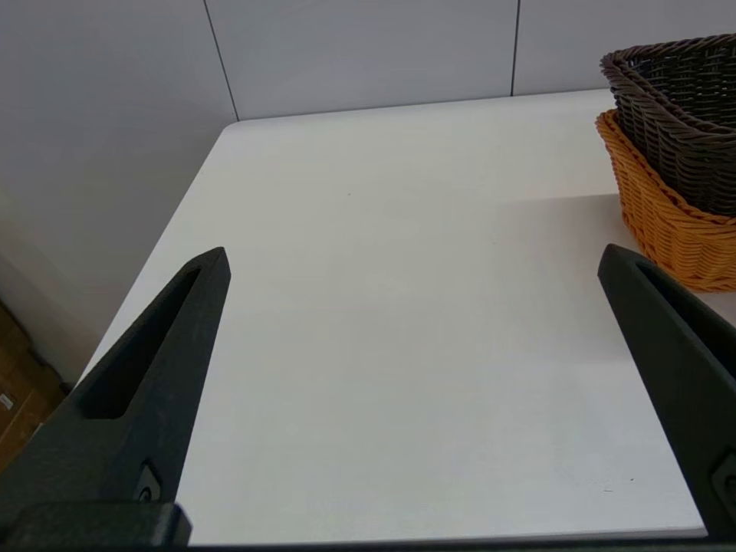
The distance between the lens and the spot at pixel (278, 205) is 533 millimeters.
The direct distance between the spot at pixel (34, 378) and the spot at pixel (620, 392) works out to 1168 millimeters.
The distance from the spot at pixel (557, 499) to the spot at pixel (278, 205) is 387 millimeters.
